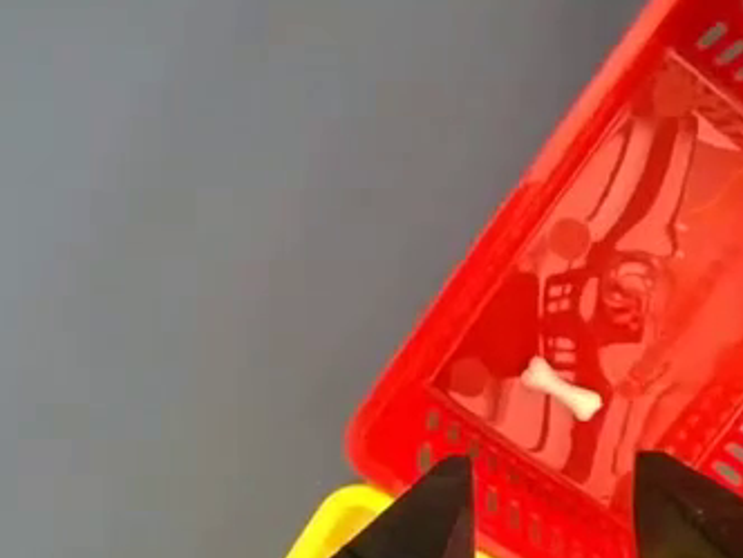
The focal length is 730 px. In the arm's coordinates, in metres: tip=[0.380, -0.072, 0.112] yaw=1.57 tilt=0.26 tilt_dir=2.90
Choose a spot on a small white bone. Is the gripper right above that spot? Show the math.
Small white bone: pixel (560, 388)
Where the gripper would land: (492, 398)
Error right in the image ≈ 0.021 m
Error up in the image ≈ 0.003 m
Image right, in the arm's axes = (cos(yaw), sin(yaw)) = (cos(1.57), sin(1.57)) = (0.001, 1.000)
Image up, in the arm's axes = (-sin(yaw), cos(yaw)) = (-1.000, 0.001)
Move = error right · image right + error up · image up = 0.021 · (0.001, 1.000) + 0.003 · (-1.000, 0.001) = (-0.003, 0.021) m
Goal = tip + move = (0.380, -0.072) + (-0.003, 0.021) = (0.377, -0.051) m
Distance to move = √((-0.003)² + 0.021²) = 0.021 m
Lined up (within 0.02 m)? 0.021 ≥ 0.02, so no
